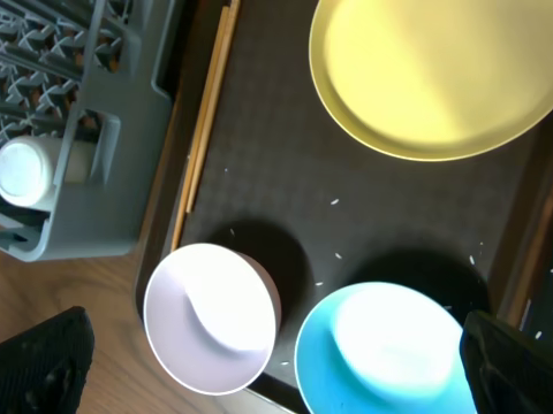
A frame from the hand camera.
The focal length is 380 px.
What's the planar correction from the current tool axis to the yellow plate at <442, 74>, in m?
right 0.127 m, up 0.045 m
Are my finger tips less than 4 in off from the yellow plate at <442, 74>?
no
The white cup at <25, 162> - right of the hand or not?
no
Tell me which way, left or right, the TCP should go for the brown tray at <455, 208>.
right
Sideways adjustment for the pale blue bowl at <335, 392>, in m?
right 0.047 m
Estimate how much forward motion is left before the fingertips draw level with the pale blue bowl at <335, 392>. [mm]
126 mm
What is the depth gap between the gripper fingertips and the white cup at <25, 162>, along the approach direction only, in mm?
208 mm
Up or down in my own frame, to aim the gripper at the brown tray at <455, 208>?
down
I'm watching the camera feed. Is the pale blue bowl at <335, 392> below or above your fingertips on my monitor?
below
